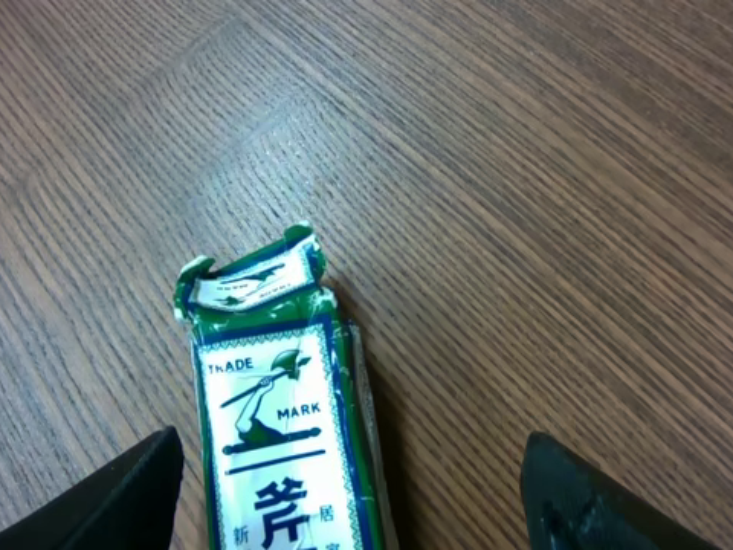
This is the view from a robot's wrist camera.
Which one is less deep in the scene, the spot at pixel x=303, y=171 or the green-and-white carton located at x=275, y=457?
green-and-white carton located at x=275, y=457
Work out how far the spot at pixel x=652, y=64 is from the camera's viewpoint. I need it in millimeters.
126
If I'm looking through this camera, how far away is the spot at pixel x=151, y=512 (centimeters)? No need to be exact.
8
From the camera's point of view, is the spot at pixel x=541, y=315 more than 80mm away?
Yes
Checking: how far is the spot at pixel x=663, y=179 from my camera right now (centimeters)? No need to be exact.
12
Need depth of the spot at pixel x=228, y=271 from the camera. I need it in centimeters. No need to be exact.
10
